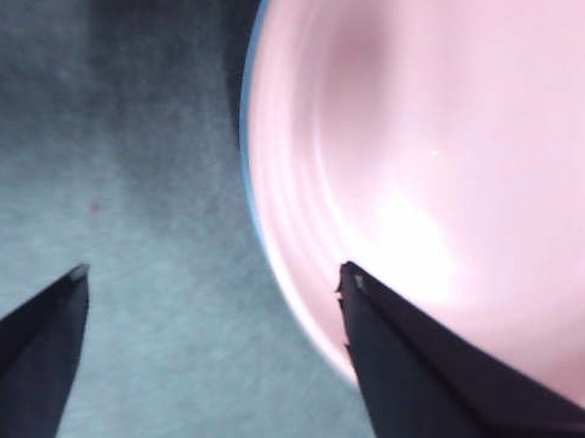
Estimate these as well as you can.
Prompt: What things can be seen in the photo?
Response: A pink plate, a dark surface, two black gripper fingers

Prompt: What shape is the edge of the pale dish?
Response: Curved, like part of a circle

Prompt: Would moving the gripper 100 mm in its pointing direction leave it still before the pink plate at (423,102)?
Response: no

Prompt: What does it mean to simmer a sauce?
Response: Cook it gently just below boiling

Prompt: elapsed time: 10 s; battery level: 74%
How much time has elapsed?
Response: 10 seconds have elapsed.

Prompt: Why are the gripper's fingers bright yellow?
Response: They aren't yellow; they're black.

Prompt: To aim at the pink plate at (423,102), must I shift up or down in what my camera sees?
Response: For pointing at the pink plate at (423,102), the required shift in the wrist image is up.

